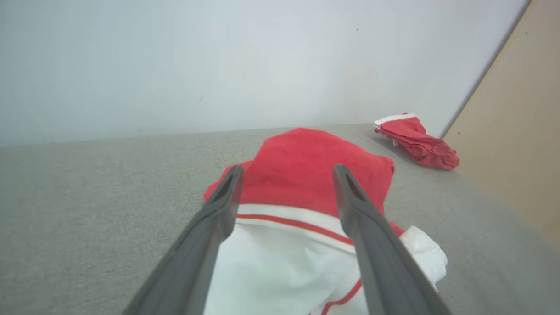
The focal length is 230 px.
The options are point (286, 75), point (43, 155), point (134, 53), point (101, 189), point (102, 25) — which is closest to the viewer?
point (101, 189)

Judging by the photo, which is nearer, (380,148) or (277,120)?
(380,148)

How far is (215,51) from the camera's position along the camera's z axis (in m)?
0.455

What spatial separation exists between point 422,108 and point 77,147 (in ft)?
3.696

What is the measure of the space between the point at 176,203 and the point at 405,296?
220 millimetres

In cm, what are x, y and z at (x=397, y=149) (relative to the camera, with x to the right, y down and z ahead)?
(26.0, -1.9, 48.0)

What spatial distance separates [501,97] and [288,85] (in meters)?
0.979

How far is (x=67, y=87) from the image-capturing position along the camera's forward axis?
0.368 meters

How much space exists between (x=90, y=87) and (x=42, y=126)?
0.107 meters

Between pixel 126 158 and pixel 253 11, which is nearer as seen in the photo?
pixel 126 158

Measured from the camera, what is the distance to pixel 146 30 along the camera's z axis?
0.384 metres

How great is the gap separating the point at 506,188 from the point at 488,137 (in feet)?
0.820

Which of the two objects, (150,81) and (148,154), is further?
(150,81)

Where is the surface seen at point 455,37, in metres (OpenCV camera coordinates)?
(0.654, -0.449, 0.797)

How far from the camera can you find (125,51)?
384 mm

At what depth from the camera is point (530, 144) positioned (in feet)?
2.509

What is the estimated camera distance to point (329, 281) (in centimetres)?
13.5

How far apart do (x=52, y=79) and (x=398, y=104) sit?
0.970 meters

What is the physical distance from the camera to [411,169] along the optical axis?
0.413m

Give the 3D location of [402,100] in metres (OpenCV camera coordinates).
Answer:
(0.479, -0.221, 0.852)

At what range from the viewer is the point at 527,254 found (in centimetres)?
29.9

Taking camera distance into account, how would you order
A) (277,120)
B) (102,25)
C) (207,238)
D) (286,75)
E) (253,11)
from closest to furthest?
(207,238)
(102,25)
(253,11)
(286,75)
(277,120)

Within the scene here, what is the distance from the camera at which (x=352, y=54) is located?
626 mm
